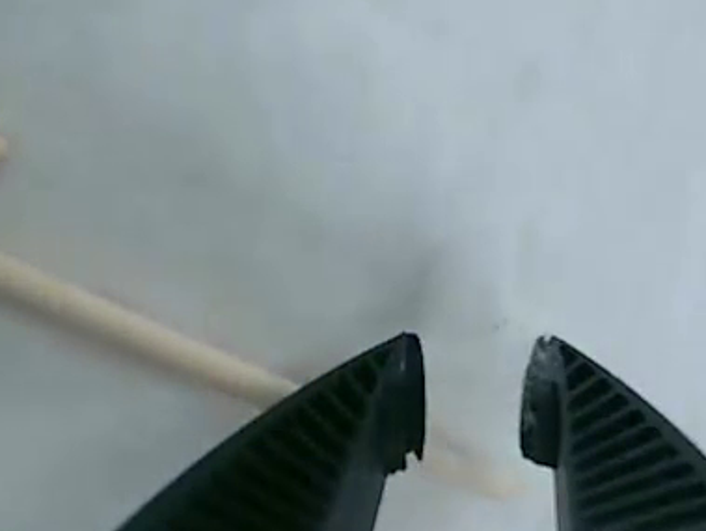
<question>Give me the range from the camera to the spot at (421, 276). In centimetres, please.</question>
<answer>17.2 cm</answer>
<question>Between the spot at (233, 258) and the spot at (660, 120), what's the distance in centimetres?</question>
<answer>9.2 cm</answer>
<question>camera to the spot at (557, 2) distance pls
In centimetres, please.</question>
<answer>16.4 cm</answer>
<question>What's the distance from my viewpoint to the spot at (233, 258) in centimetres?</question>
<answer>16.8 cm</answer>
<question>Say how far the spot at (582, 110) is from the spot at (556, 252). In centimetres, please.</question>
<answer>3.0 cm</answer>
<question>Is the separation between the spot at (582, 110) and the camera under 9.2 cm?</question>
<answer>Nope</answer>
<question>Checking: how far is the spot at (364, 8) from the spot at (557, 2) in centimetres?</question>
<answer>3.9 cm</answer>
